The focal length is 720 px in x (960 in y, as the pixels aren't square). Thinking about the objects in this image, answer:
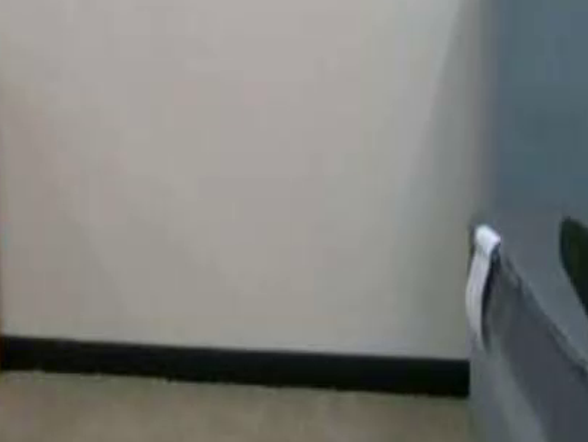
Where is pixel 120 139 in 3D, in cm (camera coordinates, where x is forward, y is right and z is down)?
(120.0, -29.8, -10.4)

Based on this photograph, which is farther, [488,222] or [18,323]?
[18,323]

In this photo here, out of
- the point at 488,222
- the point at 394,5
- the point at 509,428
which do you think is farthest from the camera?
the point at 394,5

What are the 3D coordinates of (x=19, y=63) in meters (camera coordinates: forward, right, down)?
(1.188, -0.473, -0.203)

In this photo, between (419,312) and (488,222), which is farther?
(419,312)

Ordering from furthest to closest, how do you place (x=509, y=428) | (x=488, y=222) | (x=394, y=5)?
(x=394, y=5)
(x=488, y=222)
(x=509, y=428)

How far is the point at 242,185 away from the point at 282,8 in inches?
9.02

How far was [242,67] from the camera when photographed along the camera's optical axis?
1.169 metres

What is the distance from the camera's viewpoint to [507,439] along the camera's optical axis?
723mm

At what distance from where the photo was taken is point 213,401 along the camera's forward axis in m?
1.197

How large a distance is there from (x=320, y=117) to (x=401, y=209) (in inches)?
6.85

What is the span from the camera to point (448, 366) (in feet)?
4.031

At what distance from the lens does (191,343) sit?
4.108 feet

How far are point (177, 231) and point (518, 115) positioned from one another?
1.842 feet

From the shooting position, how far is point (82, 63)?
1.182 metres

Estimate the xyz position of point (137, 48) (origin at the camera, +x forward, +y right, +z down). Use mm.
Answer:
(1173, -262, -216)

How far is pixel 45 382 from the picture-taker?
1.240 meters

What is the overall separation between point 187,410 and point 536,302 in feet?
2.231

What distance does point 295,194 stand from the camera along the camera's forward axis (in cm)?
120.0

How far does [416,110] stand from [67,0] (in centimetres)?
59.0

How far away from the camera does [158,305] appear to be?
124.4 cm

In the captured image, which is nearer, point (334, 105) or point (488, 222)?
point (488, 222)

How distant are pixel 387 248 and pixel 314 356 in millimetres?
185
